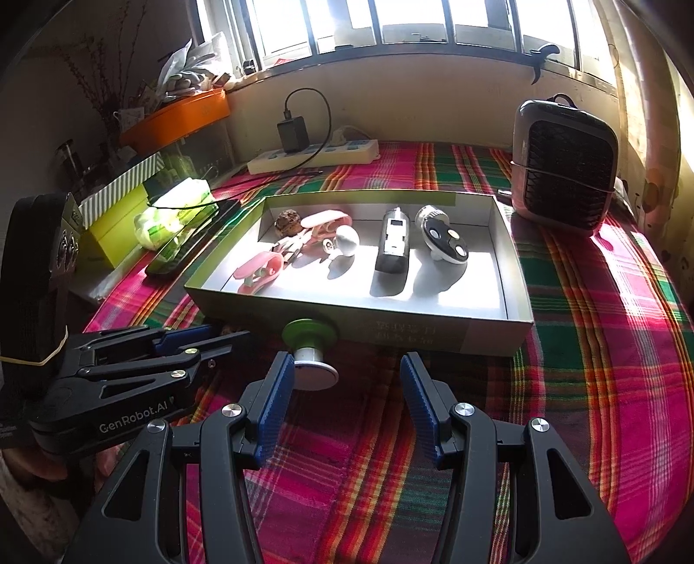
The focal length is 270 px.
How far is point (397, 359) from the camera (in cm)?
15.7
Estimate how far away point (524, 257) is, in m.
0.198
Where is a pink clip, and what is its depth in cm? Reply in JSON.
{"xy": [266, 265], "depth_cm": 21.9}
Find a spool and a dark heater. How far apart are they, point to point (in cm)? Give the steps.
Spool: pixel (307, 337), depth ~ 14.8 cm
Dark heater: pixel (555, 167), depth ~ 17.1 cm
Gap in the image plane ~ 26.0 cm
Depth gap = 17.1 - 14.8 = 2.3 cm
Total distance = sqrt(gap in the image plane**2 + depth gap**2) = sqrt(26.0**2 + 2.3**2) = 26.1 cm
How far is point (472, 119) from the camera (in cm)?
40.0
